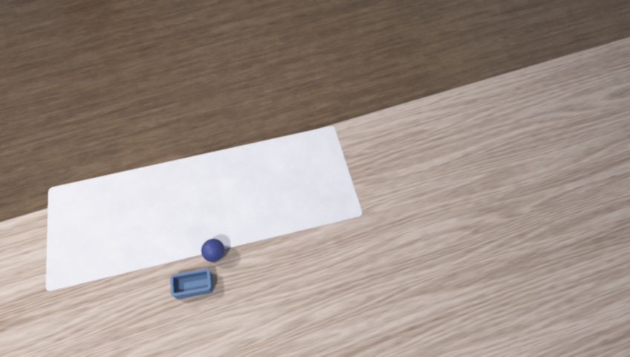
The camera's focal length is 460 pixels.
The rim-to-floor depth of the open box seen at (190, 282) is 1.8 centimetres.
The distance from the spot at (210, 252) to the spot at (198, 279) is 5.8 centimetres.
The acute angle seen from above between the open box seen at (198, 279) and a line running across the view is 10°.
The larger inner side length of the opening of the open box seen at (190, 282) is 6.1 centimetres.
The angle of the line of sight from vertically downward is 28°.
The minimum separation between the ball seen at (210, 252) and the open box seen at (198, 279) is 1.4 centimetres.
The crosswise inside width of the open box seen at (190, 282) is 2.9 centimetres.
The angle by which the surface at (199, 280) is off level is 0°.
